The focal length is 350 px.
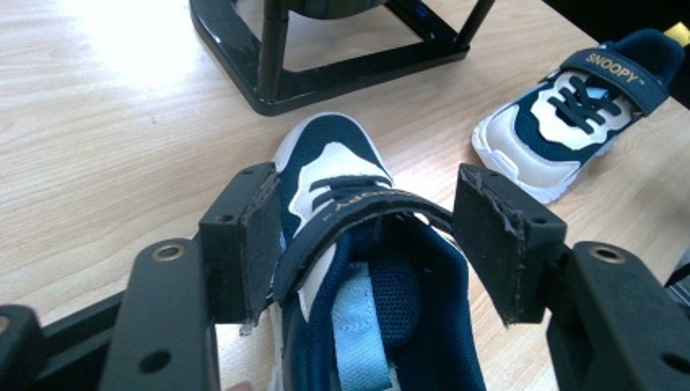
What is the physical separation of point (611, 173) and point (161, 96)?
1.380 ft

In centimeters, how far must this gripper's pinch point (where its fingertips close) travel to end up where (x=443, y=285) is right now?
6.8

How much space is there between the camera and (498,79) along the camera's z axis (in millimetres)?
399

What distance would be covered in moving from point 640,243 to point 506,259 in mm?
319

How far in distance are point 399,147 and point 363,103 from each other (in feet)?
0.177

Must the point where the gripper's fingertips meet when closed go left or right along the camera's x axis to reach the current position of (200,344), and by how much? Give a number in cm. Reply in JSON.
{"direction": "left", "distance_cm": 2.6}

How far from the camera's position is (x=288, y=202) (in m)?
0.184

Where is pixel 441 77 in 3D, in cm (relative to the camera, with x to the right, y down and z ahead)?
(10.2, -12.4, 36.9)

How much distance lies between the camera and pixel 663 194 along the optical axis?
1.179 ft

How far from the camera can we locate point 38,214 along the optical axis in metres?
0.192

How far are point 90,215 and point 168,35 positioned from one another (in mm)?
176

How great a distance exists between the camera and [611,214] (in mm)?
321

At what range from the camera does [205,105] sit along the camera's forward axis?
0.265 metres

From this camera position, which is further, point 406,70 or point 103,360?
point 406,70

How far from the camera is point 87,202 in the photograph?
0.203 m

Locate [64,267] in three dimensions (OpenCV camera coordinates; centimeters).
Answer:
(-14.5, 3.8, 18.2)

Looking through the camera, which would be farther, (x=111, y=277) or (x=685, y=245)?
(x=685, y=245)

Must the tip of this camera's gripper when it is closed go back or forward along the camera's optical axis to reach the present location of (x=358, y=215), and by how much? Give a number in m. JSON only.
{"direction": "forward", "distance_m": 0.026}

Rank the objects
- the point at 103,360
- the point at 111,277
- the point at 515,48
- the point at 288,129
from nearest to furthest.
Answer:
the point at 103,360 < the point at 111,277 < the point at 288,129 < the point at 515,48

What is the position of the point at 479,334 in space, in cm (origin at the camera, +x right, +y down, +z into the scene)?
(8.5, 8.8, 22.2)

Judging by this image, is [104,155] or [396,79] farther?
[396,79]

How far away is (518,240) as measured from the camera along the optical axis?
78mm

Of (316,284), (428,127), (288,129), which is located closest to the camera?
(316,284)

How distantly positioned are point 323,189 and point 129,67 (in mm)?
200

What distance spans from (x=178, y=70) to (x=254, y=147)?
0.094 metres

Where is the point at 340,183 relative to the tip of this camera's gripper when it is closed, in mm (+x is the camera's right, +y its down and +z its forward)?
(-7, -2, 74)

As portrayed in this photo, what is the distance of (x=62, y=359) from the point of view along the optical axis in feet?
0.200
